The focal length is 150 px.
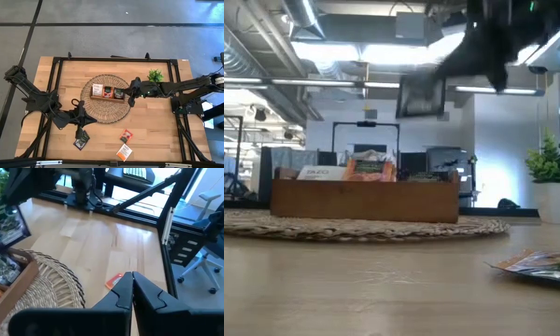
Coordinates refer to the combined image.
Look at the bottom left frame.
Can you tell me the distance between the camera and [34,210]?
0.597m

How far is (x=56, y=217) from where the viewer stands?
592 millimetres

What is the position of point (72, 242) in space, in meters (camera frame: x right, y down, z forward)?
(-0.132, -0.032, 0.509)

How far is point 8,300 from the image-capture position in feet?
0.991

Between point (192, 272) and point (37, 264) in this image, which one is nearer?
point (37, 264)

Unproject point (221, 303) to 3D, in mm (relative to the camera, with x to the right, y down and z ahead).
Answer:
(1056, 495, 1389)

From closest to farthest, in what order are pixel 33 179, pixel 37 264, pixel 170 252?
pixel 33 179
pixel 37 264
pixel 170 252

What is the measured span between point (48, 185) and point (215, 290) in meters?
1.726

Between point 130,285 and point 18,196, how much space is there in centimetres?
23.9

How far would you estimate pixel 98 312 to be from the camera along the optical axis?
0.035m

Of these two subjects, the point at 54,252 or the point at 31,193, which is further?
the point at 54,252

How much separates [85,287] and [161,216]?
0.442 m

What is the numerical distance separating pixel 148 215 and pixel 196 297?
3.702 feet

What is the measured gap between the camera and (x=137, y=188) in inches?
36.82

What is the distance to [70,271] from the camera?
421mm

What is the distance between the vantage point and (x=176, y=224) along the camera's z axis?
0.669 metres

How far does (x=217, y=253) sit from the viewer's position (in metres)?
1.235

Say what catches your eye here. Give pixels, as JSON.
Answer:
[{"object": "dark green-black sachet", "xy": [2, 224]}]
